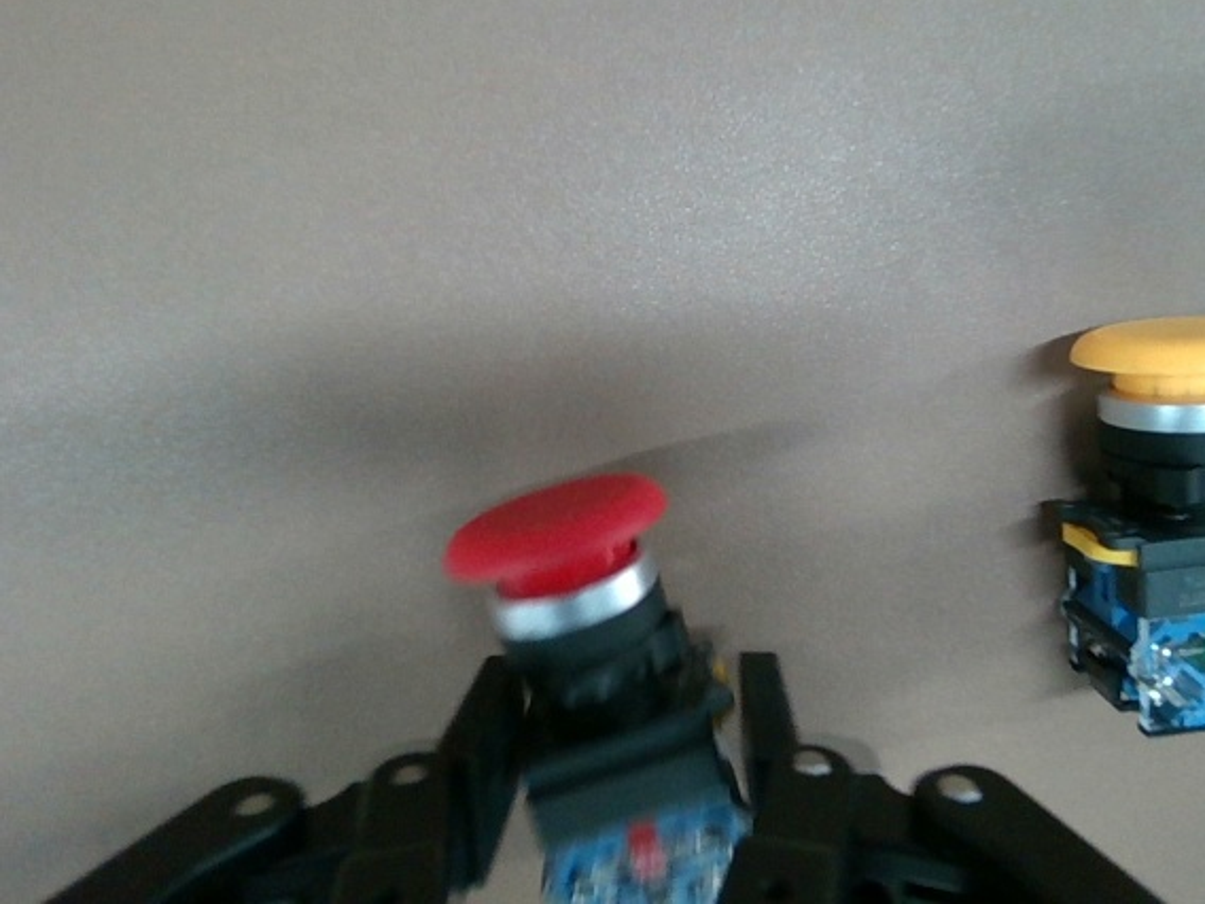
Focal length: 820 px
If this image were mirrored left-to-right, would the red-capped button at pixel [554, 542] then be to the left or right of the yellow button at pixel [1161, 357]?
A. left B. right
-> B
Viewing this photo the right way up, on which side of the red-capped button at pixel [554, 542] does the yellow button at pixel [1161, 357] appear: left or right?
A. right B. left
-> A
Suppose a haze effect is added that grows stronger toward the bottom of the picture; which of the yellow button at pixel [1161, 357] or the red-capped button at pixel [554, 542] looks hazier?
A. the yellow button B. the red-capped button
-> B
